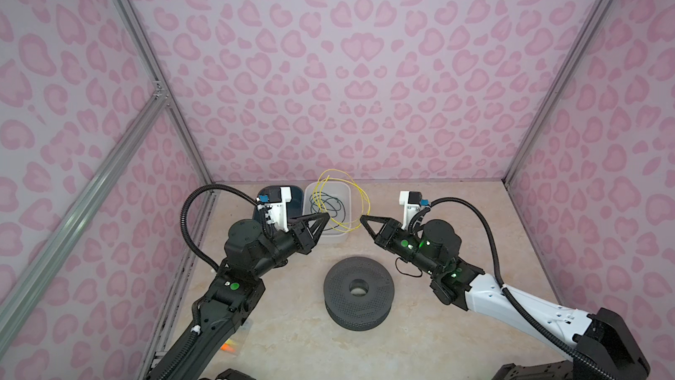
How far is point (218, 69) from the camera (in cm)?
92.8
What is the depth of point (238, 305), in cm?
52.1
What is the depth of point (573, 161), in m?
0.938
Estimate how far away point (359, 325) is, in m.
0.878
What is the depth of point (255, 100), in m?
1.006
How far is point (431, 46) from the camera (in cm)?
88.9
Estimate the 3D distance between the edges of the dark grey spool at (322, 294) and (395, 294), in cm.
20.1
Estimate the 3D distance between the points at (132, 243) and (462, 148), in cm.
110.1
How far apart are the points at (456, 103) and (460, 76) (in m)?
0.093
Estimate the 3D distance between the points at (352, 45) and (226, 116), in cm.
46.9
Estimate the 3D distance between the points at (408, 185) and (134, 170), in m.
0.907
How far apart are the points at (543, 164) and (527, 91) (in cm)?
25.4
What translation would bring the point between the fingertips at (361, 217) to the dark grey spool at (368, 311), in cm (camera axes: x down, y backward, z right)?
25.3, -9.4, 2.5
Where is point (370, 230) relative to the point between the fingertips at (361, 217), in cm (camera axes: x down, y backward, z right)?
2.9, 2.7, 1.8
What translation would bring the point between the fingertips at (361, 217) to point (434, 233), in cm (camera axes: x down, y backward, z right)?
2.6, 15.7, 12.5
